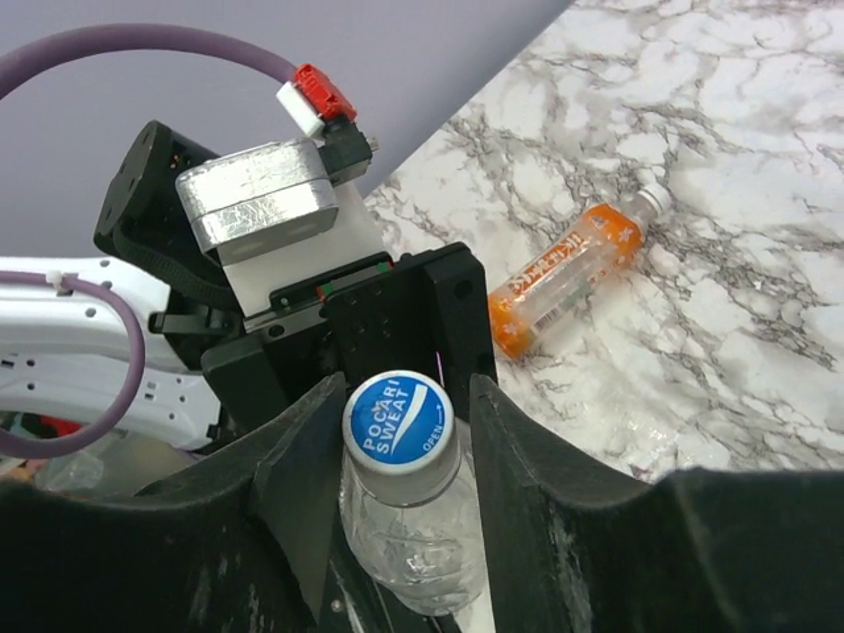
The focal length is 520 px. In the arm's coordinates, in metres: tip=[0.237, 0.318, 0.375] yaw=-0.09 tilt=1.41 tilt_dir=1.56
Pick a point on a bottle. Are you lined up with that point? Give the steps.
Bottle: at (602, 243)
Spot straight below the gripper: (405, 387)
Gap right in the picture ≈ 0.043 m
Gap up in the picture ≈ 0.241 m
Picture right, in the arm's axes = (cos(yaw), sin(yaw)) = (cos(-0.09), sin(-0.09)) = (0.996, -0.090)
Picture up, in the arm's axes = (-sin(yaw), cos(yaw)) = (0.090, 0.996)
Move = gap right × picture right + gap up × picture up = 0.043 × (0.996, -0.090) + 0.241 × (0.090, 0.996) = (0.065, 0.236) m
New position = tip + move = (0.237, 0.318) + (0.065, 0.236) = (0.302, 0.554) m
Distance to move = √(0.065² + 0.236²) = 0.245 m
Lined up (within 0.02 m)? 0.245 ≥ 0.02, so no
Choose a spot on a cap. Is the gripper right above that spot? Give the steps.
Cap: at (400, 438)
Spot straight below the gripper: (405, 387)
Gap right in the picture ≈ 0.005 m
Gap up in the picture ≈ -0.019 m
Picture right, in the arm's axes = (cos(yaw), sin(yaw)) = (cos(-0.09), sin(-0.09)) = (0.996, -0.090)
Picture up, in the arm's axes = (-sin(yaw), cos(yaw)) = (0.090, 0.996)
Move = gap right × picture right + gap up × picture up = 0.005 × (0.996, -0.090) + (-0.019) × (0.090, 0.996) = (0.003, -0.019) m
New position = tip + move = (0.237, 0.318) + (0.003, -0.019) = (0.240, 0.299) m
Distance to move = √(0.003² + (-0.019)²) = 0.019 m
Lined up (within 0.02 m)? 0.019 < 0.02, so yes
